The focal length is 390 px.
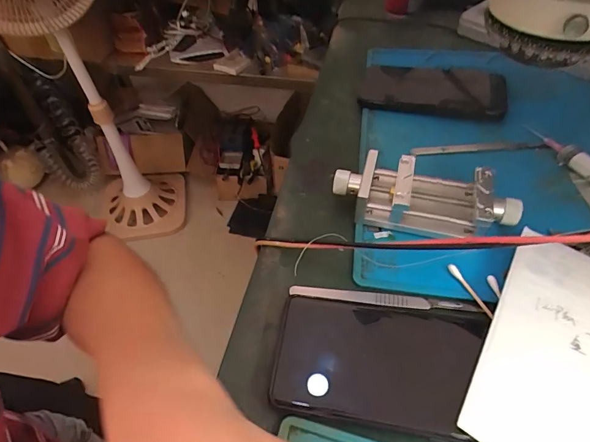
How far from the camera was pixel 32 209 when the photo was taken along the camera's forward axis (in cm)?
24.6

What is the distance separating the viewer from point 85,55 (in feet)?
3.245

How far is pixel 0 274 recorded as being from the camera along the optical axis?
0.243 meters

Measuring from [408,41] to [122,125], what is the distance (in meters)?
1.157

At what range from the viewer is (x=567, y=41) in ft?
0.819

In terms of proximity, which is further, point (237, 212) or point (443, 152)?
point (237, 212)

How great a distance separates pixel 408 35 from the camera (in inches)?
20.44

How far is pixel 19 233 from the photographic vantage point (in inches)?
9.64

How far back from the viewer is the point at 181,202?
1.320m

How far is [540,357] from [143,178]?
1270 mm

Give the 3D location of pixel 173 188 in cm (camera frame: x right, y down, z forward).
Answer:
(-42.5, -11.2, 135.3)

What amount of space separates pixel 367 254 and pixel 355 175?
0.219 ft

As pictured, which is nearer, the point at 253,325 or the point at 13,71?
the point at 253,325

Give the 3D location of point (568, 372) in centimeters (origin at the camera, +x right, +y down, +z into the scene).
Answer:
(15.6, 8.7, 23.7)

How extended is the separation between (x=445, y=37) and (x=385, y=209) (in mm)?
307

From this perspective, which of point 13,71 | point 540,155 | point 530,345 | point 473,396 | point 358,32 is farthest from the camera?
point 13,71

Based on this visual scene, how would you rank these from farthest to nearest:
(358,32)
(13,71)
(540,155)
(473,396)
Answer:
1. (13,71)
2. (358,32)
3. (540,155)
4. (473,396)

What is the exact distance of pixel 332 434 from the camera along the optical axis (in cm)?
22.8

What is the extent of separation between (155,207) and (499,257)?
3.845ft

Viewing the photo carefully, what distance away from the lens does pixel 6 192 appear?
0.239 m

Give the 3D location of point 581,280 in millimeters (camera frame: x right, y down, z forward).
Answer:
(189, 39, 276)

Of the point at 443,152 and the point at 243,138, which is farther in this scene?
the point at 243,138

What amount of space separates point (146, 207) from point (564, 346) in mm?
1230
